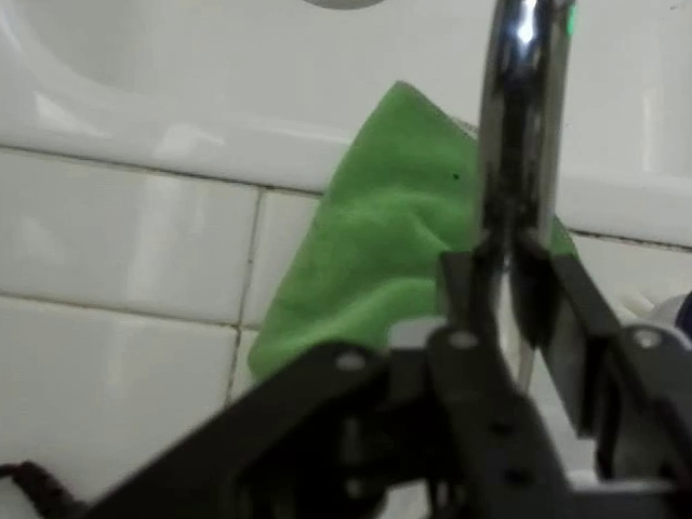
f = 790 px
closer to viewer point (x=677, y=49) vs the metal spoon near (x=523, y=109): metal spoon near (x=523, y=109)
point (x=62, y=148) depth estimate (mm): 309
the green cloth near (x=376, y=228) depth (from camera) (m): 0.30
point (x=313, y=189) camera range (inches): 12
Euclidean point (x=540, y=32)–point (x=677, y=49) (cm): 45
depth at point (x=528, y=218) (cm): 17
